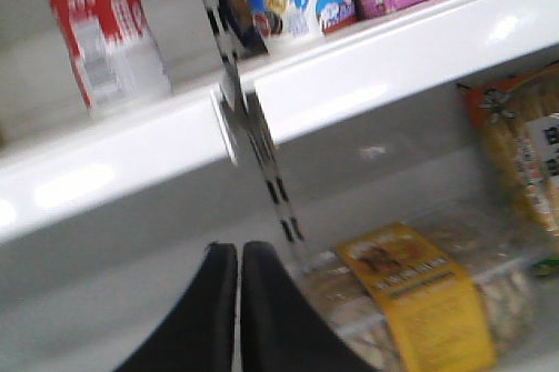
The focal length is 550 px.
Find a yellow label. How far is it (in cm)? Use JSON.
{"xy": [427, 295], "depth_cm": 42.4}
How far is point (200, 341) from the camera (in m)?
0.078
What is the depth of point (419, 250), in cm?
48.4
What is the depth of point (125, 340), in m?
0.668
